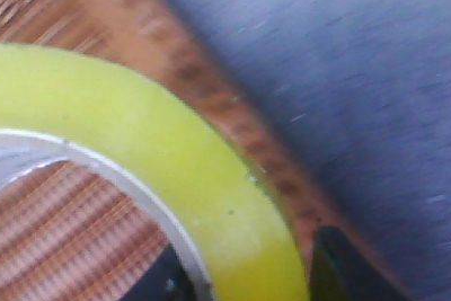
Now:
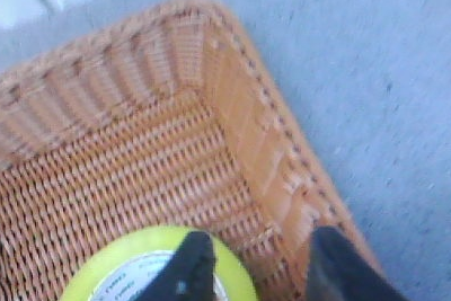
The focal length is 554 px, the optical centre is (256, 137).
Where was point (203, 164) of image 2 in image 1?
hidden
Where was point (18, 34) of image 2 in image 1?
out of view
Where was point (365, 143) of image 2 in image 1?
[297, 3]
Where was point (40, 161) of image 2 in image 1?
out of view
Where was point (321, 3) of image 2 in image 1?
out of view
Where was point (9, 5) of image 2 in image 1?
out of view
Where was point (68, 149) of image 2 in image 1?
out of view
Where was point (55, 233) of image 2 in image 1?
out of view
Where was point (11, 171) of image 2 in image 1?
out of view
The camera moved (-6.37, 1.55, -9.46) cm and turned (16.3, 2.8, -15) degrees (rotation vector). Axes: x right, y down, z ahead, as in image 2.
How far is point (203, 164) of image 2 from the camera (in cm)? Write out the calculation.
In image 1: hidden, so can't triangulate
Depth by eye ≈ 38.2 cm
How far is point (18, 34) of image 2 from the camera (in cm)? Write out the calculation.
In image 1: out of view, so can't triangulate
Depth by eye ≈ 48.1 cm
